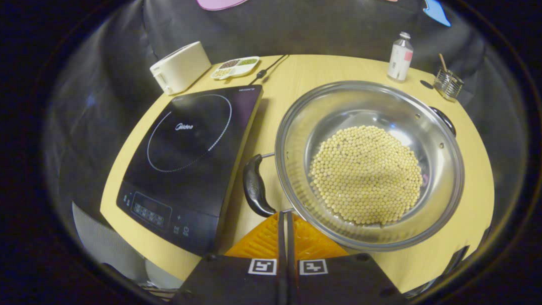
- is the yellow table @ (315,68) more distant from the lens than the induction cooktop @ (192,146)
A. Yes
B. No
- A
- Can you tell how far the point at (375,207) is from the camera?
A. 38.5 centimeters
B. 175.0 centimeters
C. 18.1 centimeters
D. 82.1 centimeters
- C
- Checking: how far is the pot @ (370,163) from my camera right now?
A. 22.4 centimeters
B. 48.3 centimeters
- A
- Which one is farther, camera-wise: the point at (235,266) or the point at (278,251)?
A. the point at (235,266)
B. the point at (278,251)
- B
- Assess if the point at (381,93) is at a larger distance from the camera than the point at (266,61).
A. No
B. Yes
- A
